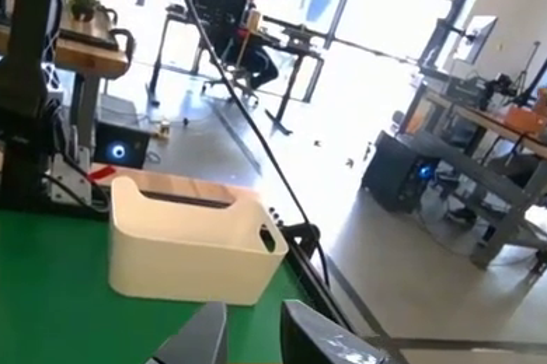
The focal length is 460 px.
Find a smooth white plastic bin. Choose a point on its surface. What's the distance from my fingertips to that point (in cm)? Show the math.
Where the fingertips would meet: pixel (265, 323), depth ≈ 10.9 cm
Smooth white plastic bin: pixel (190, 255), depth ≈ 45.9 cm
Forward = object depth - fingertip depth = 45.9 - 10.9 = 35.0 cm
Right of the fingertips ≈ -4.2 cm
Down from the fingertips ≈ -0.9 cm
Distance = √(forward² + right² + down²) = √(35.0² + (-4.2)² + (-0.9)²) = 35.3 cm
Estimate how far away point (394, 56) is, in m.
4.00
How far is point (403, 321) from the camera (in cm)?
219.7
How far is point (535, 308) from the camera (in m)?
2.73
